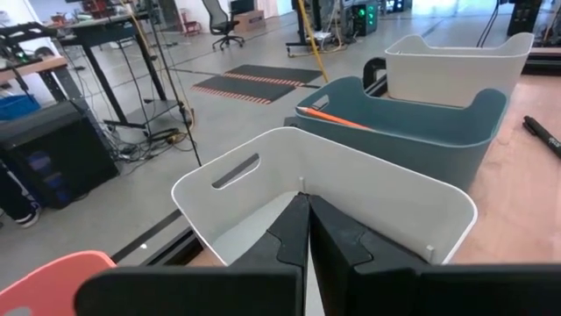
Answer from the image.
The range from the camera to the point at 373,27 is 456.1 centimetres.
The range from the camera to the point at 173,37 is 619.2 centimetres.
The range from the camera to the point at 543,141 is 34.1 centimetres.
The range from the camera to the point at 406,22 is 466.4 centimetres.
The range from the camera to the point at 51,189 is 180.1 centimetres.
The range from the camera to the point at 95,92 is 367.5 centimetres.
